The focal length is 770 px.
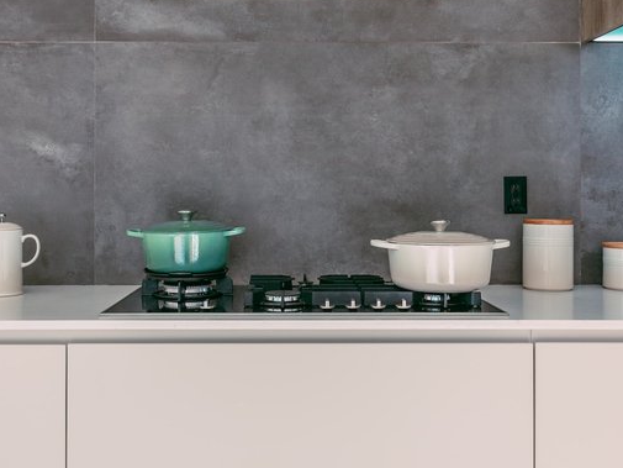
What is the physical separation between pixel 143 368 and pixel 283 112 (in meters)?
0.95

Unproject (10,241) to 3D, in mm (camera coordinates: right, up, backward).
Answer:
(-785, -18, -2002)

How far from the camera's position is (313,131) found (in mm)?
2321

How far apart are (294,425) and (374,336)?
26cm

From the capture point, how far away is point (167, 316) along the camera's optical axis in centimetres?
172

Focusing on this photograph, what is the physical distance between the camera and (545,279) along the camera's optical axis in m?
2.16

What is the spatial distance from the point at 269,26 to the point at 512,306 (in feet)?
3.58

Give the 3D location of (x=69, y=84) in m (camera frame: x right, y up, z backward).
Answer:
(-0.73, 0.45, -2.29)

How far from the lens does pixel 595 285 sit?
2.29 meters

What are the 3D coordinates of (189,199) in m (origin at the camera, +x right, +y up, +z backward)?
(-0.37, 0.11, -2.33)

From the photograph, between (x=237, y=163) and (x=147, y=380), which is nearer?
(x=147, y=380)

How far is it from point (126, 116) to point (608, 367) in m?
1.50

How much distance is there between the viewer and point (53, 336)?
172 centimetres

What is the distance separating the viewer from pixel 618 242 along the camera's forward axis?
223 cm

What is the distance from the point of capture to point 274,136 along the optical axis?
2320 mm

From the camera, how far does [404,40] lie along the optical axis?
2.30 metres

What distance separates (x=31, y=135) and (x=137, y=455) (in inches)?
42.7

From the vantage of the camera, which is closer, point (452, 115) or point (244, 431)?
point (244, 431)

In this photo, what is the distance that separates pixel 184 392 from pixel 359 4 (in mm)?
1265

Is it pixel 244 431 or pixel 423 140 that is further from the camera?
pixel 423 140

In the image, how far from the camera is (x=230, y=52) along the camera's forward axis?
2295 millimetres
